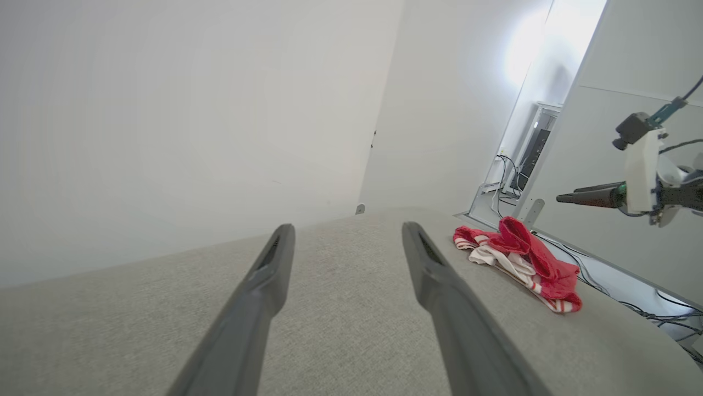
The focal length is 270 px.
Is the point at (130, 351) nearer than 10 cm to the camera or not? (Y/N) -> N
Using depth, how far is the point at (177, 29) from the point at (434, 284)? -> about 0.41 m
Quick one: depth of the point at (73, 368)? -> about 0.17 m
